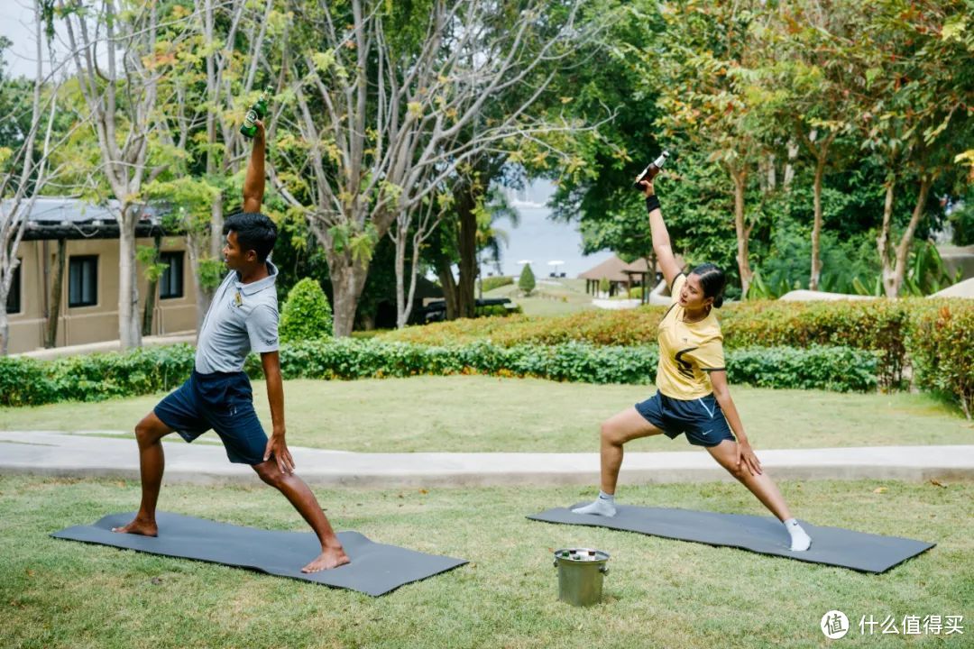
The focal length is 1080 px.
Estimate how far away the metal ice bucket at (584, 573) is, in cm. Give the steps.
Edge pixels: (580, 547), (580, 606)
Real size ≈ 28.0 cm
Apparent size = 606 - 547 = 59 px
Distance = focal length * real size / apparent size = 1080 * 28.0 / 59 = 512.5 cm
